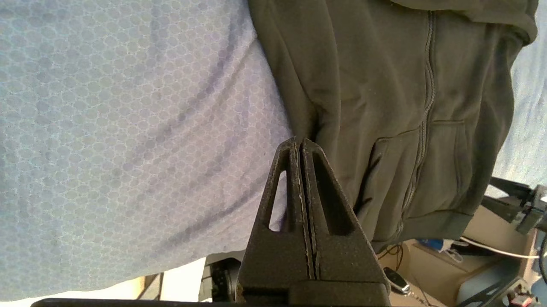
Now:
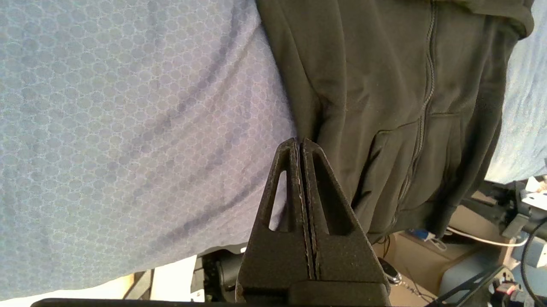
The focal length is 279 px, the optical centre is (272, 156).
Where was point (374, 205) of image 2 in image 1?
[376, 212]
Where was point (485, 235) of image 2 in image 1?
[504, 245]
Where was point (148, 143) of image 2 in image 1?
[150, 150]
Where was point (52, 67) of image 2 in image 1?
[63, 82]
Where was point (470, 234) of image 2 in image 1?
[488, 245]
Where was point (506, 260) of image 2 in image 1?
[527, 273]
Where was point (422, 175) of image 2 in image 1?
[427, 182]
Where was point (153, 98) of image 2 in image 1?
[154, 109]
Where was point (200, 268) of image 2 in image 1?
[208, 277]
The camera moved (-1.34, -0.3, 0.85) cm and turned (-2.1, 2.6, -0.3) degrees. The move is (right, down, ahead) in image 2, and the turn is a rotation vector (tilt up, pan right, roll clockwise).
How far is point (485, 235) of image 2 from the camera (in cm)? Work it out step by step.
Match in image 1: (504, 245)
Lens distortion: small
Corrected for the turn = (504, 245) rotated by (2.1, -2.6, 0.3) degrees = (481, 232)
Shift in x = 481 - 485 = -4 px, too small to triangulate
Depth by eye ≈ 112.6 cm
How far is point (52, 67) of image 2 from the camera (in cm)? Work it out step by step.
Match in image 1: (63, 82)
Lens distortion: small
Corrected for the turn = (63, 82) rotated by (2.1, -2.6, 0.3) degrees = (41, 67)
Shift in x = 41 - 52 = -11 px
Pixels from centre = 41 - 272 = -231 px
Depth = (focal length * move right - pixels from centre * move ahead) / shift = (279 * (-1.34) - (-231) * 0.85) / (-11) = (-373.86 - (-196.35)) / (-11) = -177.51 / (-11) = 16.1 cm
